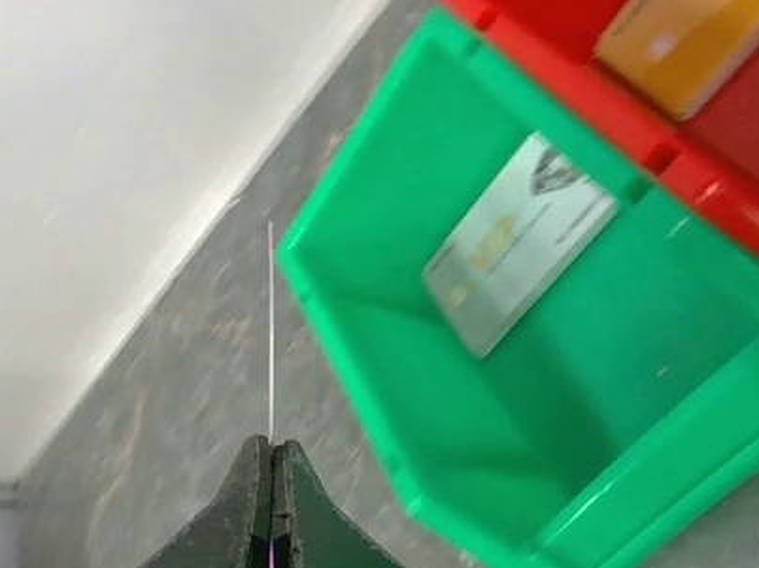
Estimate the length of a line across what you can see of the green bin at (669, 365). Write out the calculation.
Physical size: about 18.6 cm
Opposite edges: (321, 179), (727, 493)
Size in pixels = sqrt((727 - 321)^2 + (493 - 179)^2) = 513 px
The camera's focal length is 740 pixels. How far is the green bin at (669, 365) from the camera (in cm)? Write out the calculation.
Depth = focal length * physical size / size in pixels = 740 * 18.6 / 513 = 26.8 cm
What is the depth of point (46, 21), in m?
0.433
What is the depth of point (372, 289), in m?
0.331
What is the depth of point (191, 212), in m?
0.574
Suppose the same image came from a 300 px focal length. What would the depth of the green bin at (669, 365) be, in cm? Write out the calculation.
Depth = focal length * physical size / size in pixels = 300 * 18.6 / 513 = 10.9 cm
